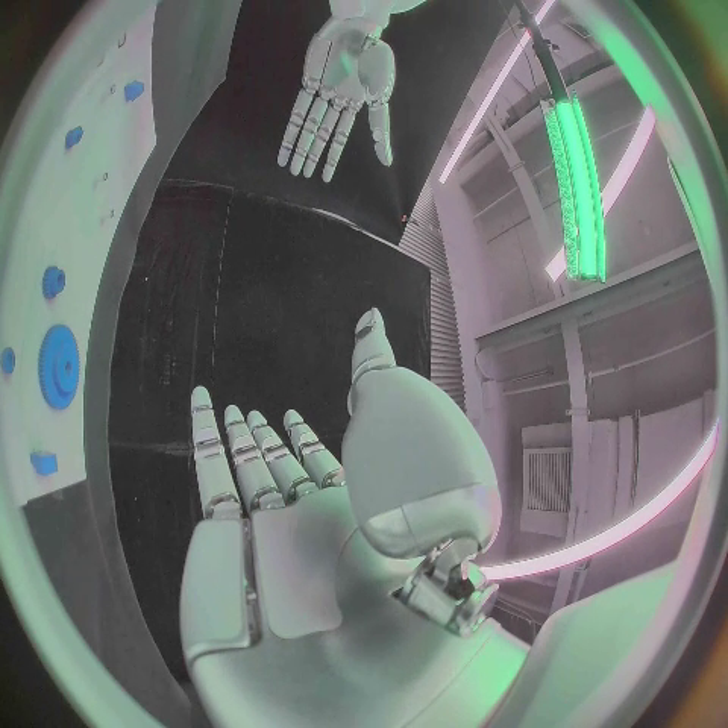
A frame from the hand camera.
In this image, the depth of pixel column 214, row 251 is roughly 61.6 cm.
The image puts pixel column 187, row 275 at a depth of 56.4 cm.
Pixel column 208, row 269 appears at a camera distance of 61.0 cm.
The depth at pixel column 200, row 252 is 58.6 cm.
The distance between the lens and pixel column 193, row 273 is 57.8 cm.
The distance of pixel column 193, row 273 from pixel column 214, row 251 is about 10.6 cm.
